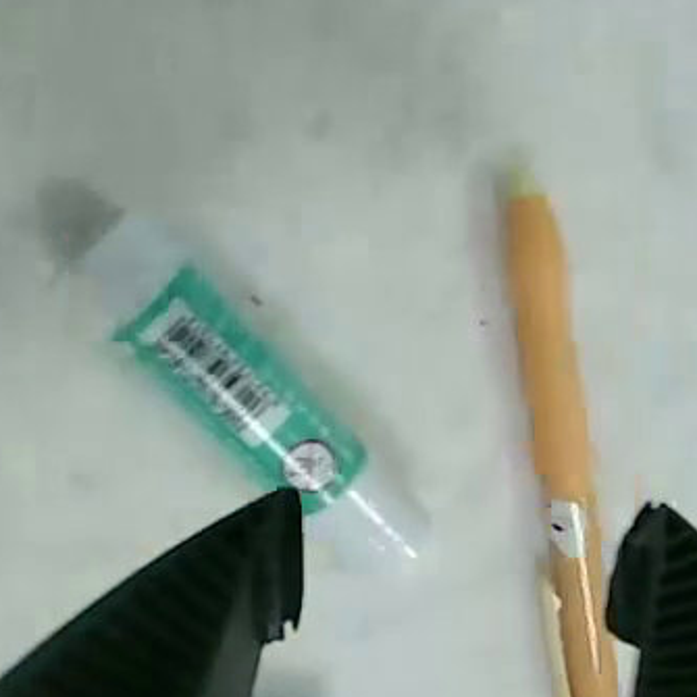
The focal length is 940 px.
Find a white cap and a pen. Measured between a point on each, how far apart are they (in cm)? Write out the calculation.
White cap: at (373, 529), depth ≈ 19.3 cm
Pen: at (535, 259), depth ≈ 19.7 cm
Offset across the image ≈ 6.6 cm
Depth offset = 19.7 - 19.3 = 0.4 cm
Straight-line distance = √(offset across the image² + depth offset²) = √(6.6² + 0.4²) = 6.6 cm
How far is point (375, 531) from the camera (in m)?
0.19
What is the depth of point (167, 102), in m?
0.17
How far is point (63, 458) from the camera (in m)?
0.18
